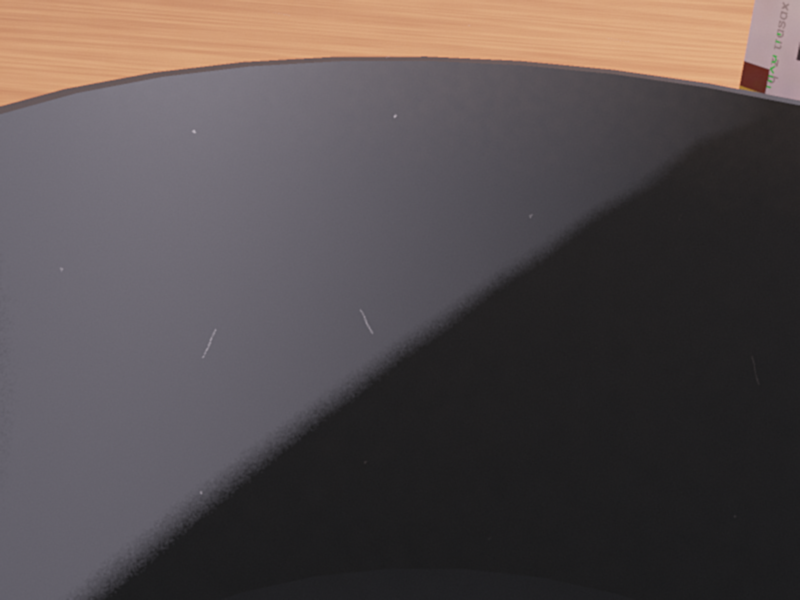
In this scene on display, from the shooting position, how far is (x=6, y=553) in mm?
242

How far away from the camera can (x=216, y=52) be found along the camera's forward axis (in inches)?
26.06

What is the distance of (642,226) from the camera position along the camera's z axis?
27.0 cm

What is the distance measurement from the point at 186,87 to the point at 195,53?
427 mm

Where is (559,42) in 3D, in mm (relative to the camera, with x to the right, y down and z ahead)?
(81, -131, 724)

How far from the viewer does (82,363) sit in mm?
246

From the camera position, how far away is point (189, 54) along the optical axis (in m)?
0.66

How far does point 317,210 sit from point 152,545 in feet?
0.24

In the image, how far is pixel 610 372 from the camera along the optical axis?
0.28 meters

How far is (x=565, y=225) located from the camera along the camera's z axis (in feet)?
0.90

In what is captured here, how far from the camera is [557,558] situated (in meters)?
0.30

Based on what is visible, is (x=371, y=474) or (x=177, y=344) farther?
(x=371, y=474)

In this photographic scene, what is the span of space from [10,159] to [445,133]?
0.272 ft

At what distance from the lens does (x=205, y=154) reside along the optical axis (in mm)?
249

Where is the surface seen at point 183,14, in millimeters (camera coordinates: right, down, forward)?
(-110, -145, 719)

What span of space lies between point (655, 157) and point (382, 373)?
0.225 ft

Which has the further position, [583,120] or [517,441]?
[517,441]

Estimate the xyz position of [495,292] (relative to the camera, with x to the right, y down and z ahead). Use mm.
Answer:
(19, -1, 279)

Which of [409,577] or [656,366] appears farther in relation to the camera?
[409,577]

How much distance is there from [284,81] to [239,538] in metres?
0.10
